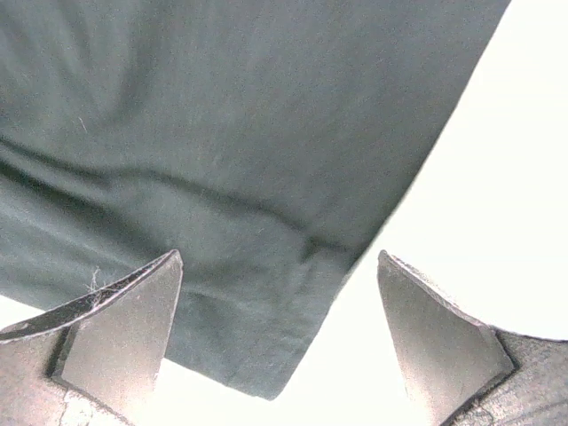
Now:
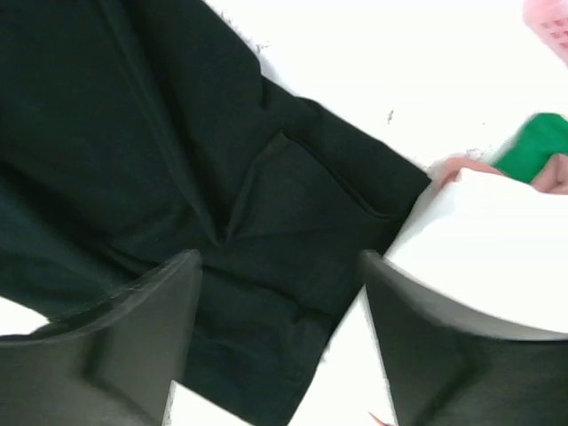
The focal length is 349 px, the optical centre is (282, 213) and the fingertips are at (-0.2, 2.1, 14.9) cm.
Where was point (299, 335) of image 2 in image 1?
[306, 277]
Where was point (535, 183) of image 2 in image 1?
out of view
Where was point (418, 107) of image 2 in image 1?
out of view
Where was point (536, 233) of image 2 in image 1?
out of view
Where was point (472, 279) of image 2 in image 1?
out of view
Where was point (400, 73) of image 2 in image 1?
out of view
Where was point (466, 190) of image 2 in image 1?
out of view
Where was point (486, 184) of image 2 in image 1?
out of view
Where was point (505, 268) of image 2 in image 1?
out of view
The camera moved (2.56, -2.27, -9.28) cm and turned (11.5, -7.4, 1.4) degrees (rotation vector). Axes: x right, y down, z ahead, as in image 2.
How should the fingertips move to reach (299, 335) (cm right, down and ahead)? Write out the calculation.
In image 1: (306, 277)
Lens distortion: small
Corrected for the turn = (306, 277) rotated by (-11.5, 7.4, -1.4) degrees = (358, 354)
Disparity in x = 358 - 299 = 59 px
Pixels from centre = 358 - 282 = 76 px
Depth = (focal length * move right - pixels from centre * move ahead) / disparity = (349 * 2.56 - 76 * (-9.28)) / 59 = (893.44 - (-705.28)) / 59 = 1598.72 / 59 = 27.1 cm
Right of the camera = (x - centre x) * depth / focal length = (299 - 282) * 27.1 / 349 = 1.3 cm
Down from the camera = (y - centre y) * depth / focal length = (335 - 213) * 27.1 / 349 = 9.5 cm
Offset = (right, down, depth) - fingertips = (1.3, 9.5, 27.1) - (-0.2, 2.1, 14.9) = (1.5, 7.4, 12.2) cm
Between the fingers? no
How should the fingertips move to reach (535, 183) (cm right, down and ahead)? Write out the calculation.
In image 1: out of view, so can't triangulate
Depth by eye: about 25.0 cm
Right of the camera: about 18.4 cm
Down from the camera: about -2.2 cm
Offset = (right, down, depth) - fingertips = (18.4, -2.2, 25.0) - (-0.2, 2.1, 14.9) = (18.6, -4.3, 10.1) cm
Between the fingers? no
